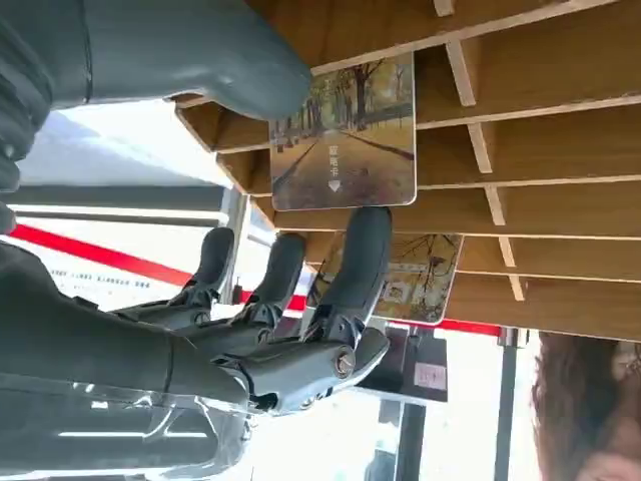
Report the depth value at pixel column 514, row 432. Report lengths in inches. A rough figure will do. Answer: 117 inches
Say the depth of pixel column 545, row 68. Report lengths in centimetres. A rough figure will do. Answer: 11 centimetres
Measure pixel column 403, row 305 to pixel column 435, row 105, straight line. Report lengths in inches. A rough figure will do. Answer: 3 inches
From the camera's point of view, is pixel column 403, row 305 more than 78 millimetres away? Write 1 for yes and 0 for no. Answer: 1
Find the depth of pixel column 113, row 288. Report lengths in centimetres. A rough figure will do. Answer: 342 centimetres
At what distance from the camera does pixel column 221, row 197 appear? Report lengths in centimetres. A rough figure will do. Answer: 333 centimetres
